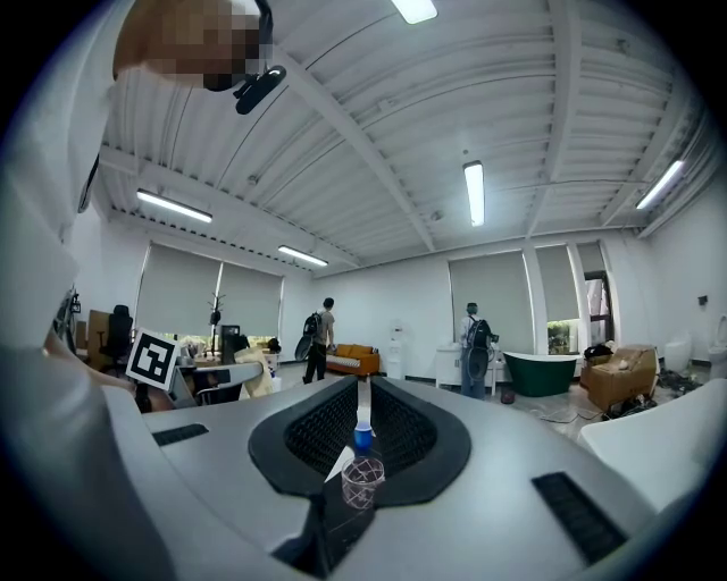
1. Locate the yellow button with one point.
no yellow button in view
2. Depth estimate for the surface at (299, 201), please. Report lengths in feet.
around 7.2 ft
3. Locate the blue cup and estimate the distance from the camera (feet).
(361, 437), 1.4 ft
